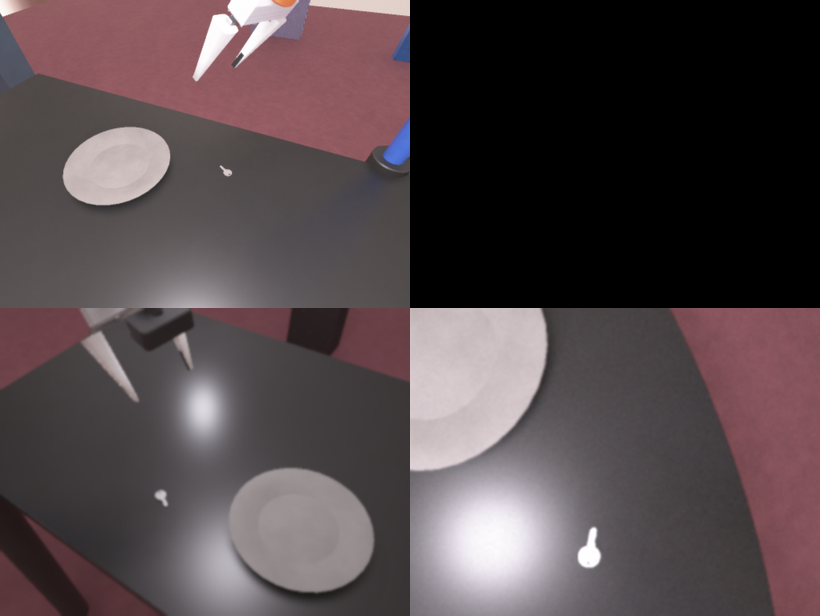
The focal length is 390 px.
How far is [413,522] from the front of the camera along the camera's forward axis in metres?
0.356

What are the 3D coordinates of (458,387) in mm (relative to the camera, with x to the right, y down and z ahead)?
(-157, -79, 365)

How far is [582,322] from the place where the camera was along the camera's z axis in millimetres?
385

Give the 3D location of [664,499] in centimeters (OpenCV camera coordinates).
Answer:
(4.9, 3.6, 38.2)

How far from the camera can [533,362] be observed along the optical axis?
0.361 metres

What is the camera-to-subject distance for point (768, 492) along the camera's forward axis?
1203mm

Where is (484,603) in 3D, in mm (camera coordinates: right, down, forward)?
(-129, 146, 359)

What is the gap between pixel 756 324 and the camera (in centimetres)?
123.5

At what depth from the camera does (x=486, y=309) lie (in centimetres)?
37.1

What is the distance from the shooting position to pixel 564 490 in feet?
1.224

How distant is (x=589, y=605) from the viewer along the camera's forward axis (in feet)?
1.211

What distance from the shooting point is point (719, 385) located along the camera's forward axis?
3.958 feet
